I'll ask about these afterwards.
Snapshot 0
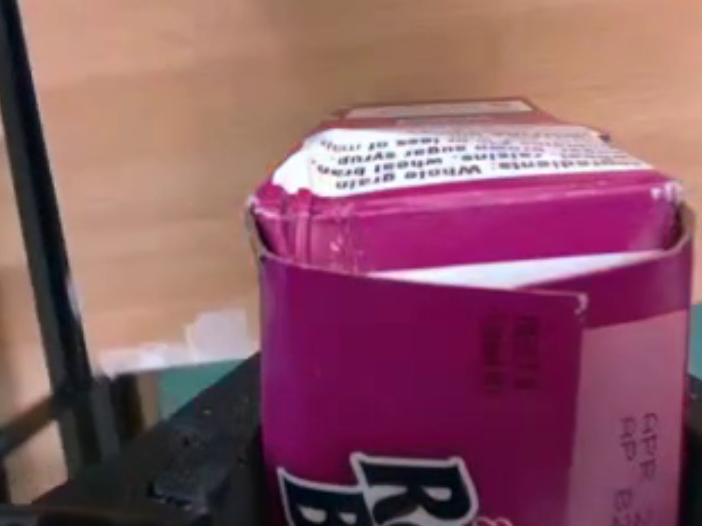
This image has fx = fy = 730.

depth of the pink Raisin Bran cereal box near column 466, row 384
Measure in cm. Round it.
6 centimeters

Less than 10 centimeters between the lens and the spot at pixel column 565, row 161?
yes

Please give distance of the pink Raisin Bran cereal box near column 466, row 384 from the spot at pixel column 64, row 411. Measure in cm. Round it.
22 centimeters

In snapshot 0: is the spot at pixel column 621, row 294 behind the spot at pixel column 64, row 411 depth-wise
no

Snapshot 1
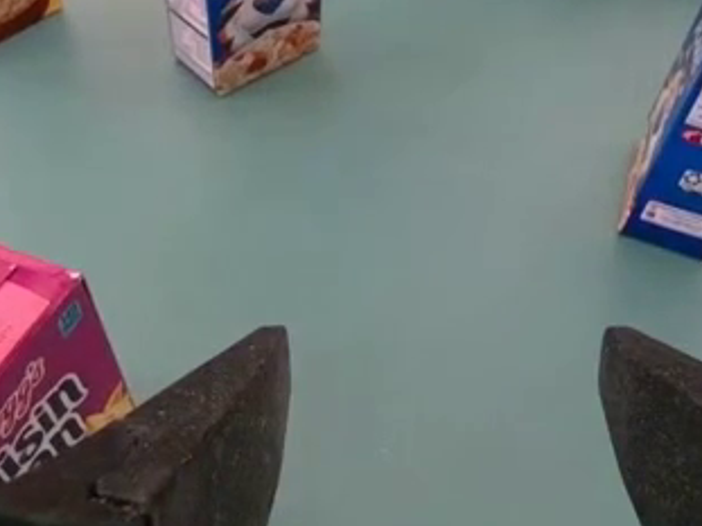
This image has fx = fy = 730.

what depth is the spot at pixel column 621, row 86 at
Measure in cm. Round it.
41 centimeters

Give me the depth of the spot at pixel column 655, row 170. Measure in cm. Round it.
31 centimeters

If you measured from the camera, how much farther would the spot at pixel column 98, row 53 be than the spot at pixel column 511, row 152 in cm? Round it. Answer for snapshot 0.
12 centimeters

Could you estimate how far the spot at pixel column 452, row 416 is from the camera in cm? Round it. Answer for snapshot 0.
6 centimeters

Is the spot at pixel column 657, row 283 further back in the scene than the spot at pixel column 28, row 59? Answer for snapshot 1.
no

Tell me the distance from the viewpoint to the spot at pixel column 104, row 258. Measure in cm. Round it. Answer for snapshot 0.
21 centimeters

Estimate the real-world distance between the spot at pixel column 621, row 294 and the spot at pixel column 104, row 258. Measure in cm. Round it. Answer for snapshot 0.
17 centimeters

